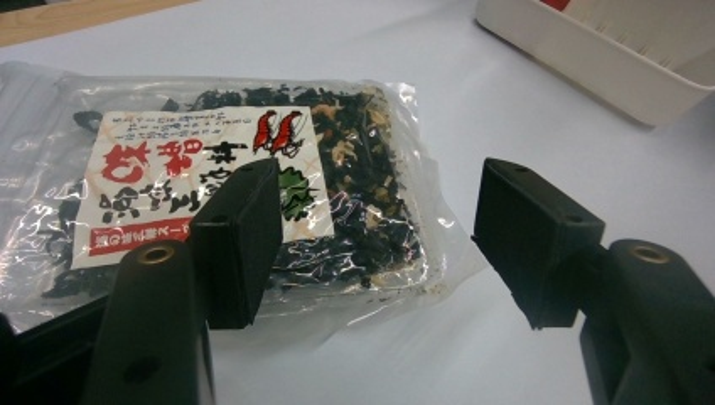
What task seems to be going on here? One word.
Grasping

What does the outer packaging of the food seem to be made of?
Clear plastic film

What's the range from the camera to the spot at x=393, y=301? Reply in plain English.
It's about 187 millimetres away.

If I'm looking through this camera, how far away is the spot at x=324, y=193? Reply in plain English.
It's 195 millimetres away.

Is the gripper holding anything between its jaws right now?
No, the jaws are open and empty.

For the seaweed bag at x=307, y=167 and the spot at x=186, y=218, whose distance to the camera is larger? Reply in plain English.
The seaweed bag at x=307, y=167, it's more distant.

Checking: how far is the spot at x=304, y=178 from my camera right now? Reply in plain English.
It's roughly 199 millimetres from the lens.

